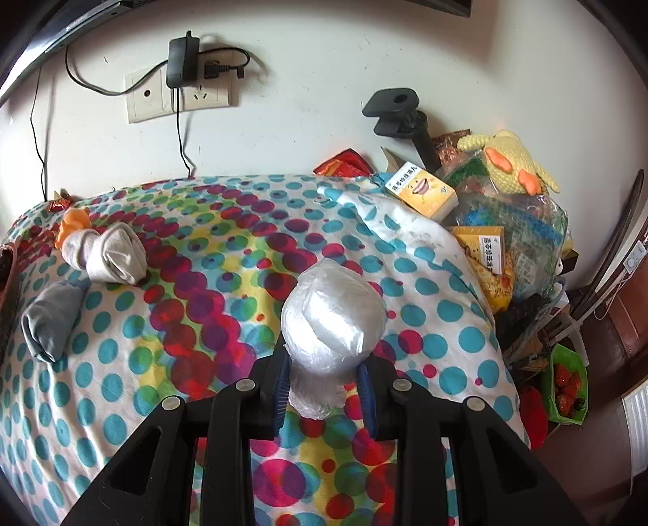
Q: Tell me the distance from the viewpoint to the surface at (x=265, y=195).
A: 32.8 cm
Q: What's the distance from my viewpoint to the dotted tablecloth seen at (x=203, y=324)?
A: 18.6 cm
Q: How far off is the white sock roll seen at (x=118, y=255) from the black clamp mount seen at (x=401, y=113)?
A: 34.8 cm
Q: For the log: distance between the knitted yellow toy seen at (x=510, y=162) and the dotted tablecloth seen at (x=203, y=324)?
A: 42.0 cm
